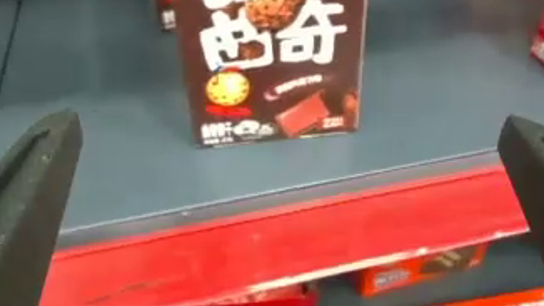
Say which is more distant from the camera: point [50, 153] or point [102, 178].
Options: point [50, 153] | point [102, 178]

point [102, 178]

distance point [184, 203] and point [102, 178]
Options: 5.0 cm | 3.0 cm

5.0 cm

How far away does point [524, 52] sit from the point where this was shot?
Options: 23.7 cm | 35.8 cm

35.8 cm

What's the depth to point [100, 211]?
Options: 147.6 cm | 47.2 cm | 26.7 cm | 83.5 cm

26.7 cm

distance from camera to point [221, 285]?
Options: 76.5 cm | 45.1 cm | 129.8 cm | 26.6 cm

26.6 cm

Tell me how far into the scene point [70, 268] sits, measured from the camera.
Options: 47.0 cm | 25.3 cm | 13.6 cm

25.3 cm

